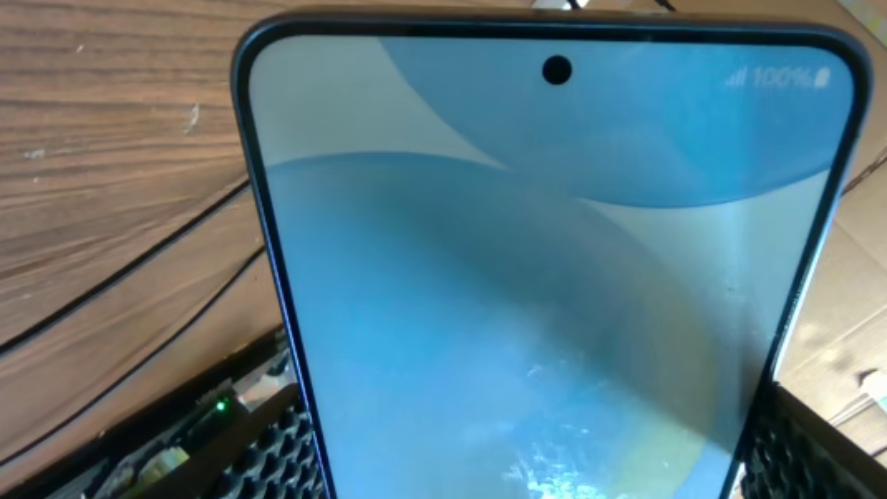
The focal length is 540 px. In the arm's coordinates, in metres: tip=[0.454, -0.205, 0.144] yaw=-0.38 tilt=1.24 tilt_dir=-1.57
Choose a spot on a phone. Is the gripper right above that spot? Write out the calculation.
Phone: at (549, 176)
Spot straight below the gripper: (510, 415)
Offset right in the picture: about 0.031 m
Offset up in the picture: about 0.030 m
Picture right, in the arm's axes = (cos(yaw), sin(yaw)) = (cos(-0.38), sin(-0.38)) = (0.929, -0.371)
Picture up, in the arm's axes = (-sin(yaw), cos(yaw)) = (0.371, 0.929)
Move = offset right * picture right + offset up * picture up = 0.031 * (0.929, -0.371) + 0.030 * (0.371, 0.929) = (0.040, 0.016) m
Goal = tip + move = (0.454, -0.205) + (0.040, 0.016) = (0.494, -0.189) m
Distance to move = sqrt(0.040^2 + 0.016^2) = 0.043 m
Lined up (within 0.02 m)? 0.043 >= 0.02, so no
